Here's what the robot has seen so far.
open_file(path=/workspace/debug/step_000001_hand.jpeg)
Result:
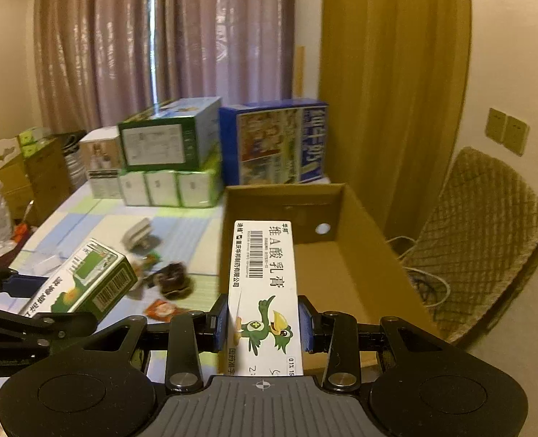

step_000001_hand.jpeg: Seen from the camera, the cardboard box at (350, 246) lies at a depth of 46 cm.
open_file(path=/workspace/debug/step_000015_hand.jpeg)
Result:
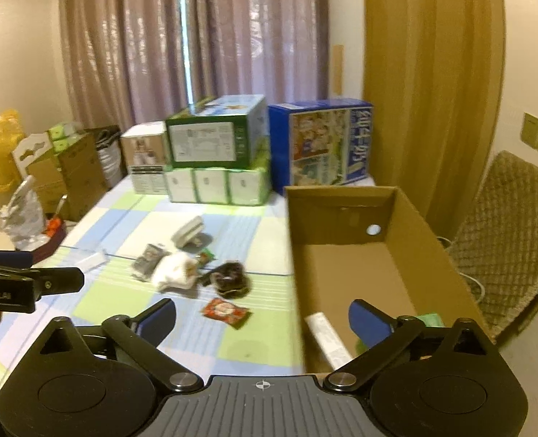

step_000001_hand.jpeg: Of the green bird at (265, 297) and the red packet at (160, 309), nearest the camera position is the green bird.
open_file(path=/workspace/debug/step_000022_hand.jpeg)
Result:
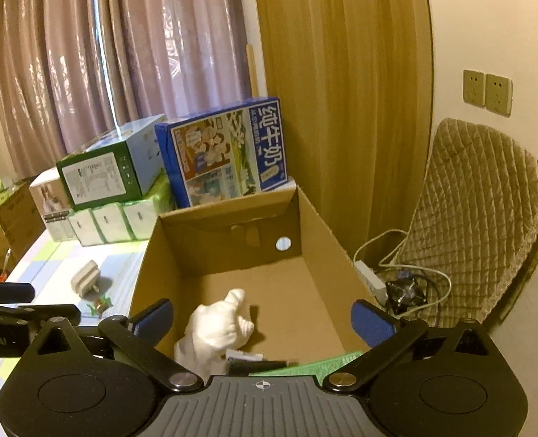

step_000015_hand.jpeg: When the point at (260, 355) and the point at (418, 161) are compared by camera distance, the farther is the point at (418, 161).
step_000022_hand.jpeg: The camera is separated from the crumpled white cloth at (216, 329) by 29 cm.
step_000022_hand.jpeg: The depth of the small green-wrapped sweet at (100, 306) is 38 cm.
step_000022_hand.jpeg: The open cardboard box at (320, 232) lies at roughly 32 cm from the camera.
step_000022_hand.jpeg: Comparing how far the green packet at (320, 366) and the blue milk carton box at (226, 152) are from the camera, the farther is the blue milk carton box.
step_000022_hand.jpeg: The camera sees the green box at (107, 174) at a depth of 48 cm.
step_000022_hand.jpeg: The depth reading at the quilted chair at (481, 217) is 48 cm.
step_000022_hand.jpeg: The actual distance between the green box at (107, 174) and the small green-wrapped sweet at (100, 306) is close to 26 cm.
